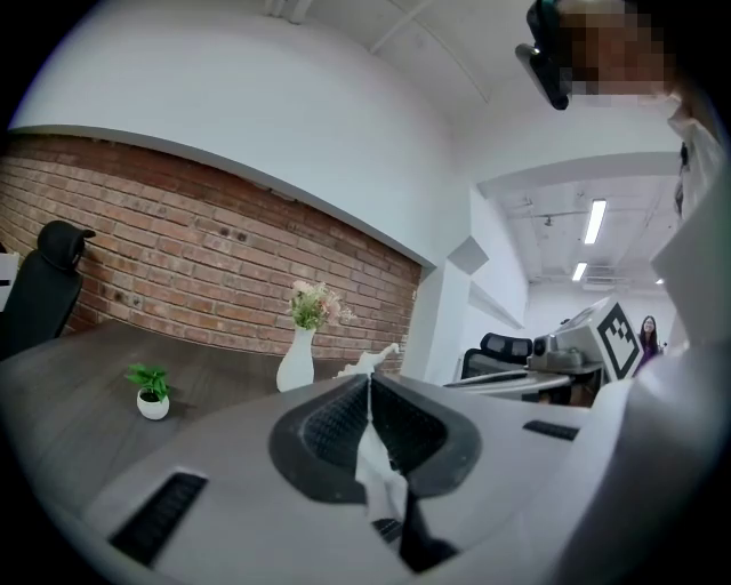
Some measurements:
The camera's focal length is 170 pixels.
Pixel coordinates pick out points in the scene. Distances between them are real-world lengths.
Operator: Let me check the distance from the point at (367, 251) to the point at (287, 304). Reply in plain English.
Robot: In the real scene, the point at (367, 251) and the point at (287, 304) are separated by 0.496 meters, point to point.
Operator: Of the point at (287, 304) and the point at (367, 251), which lies nearer to the camera? Reply in plain English.
Robot: Out of the point at (287, 304) and the point at (367, 251), closest to the camera is the point at (287, 304).
Operator: As seen in the photo, which lies farther from the camera: the point at (476, 350) or the point at (512, 256)? Reply in plain English.
Robot: Of the point at (476, 350) and the point at (512, 256), the one farther from the camera is the point at (512, 256).
Operator: Which would the camera see as farther away: the point at (432, 226) or the point at (336, 153)? Reply in plain English.
Robot: For the point at (432, 226) versus the point at (336, 153), the deeper object is the point at (432, 226).
Operator: How far does the camera sit from the point at (221, 318)? Reply in plain English.
Robot: Seen from the camera, the point at (221, 318) lies at a depth of 0.542 meters.
Operator: how far away is the point at (221, 318) from the point at (512, 256)
Reply in plain English.
Robot: The actual distance between the point at (512, 256) and the point at (221, 318) is close to 4.171 meters.
